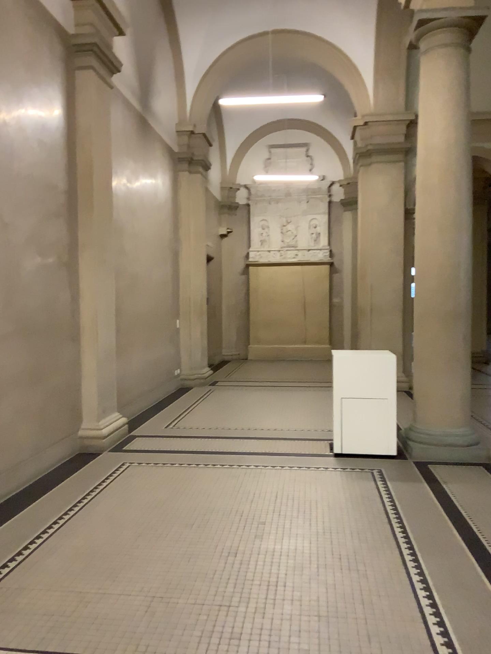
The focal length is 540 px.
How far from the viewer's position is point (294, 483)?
177 inches

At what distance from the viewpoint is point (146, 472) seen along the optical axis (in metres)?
4.76

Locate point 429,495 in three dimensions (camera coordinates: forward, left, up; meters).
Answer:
(4.10, -1.38, -1.29)

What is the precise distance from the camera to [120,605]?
2.70m

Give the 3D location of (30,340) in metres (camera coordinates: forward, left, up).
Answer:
(4.64, 1.85, -0.13)

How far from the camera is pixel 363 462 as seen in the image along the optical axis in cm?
500

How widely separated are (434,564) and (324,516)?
89 cm

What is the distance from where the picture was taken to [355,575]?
2.97 m

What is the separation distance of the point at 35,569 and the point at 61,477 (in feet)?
5.35

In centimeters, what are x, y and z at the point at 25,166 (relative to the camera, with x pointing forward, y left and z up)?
(455, 186, 134)

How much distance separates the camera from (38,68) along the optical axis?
4.69 metres

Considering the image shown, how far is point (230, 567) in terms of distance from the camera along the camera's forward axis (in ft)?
10.1

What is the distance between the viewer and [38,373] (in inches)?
187

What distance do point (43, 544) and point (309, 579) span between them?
5.47ft

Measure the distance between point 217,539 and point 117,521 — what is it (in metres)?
0.75

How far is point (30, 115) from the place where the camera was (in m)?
4.59
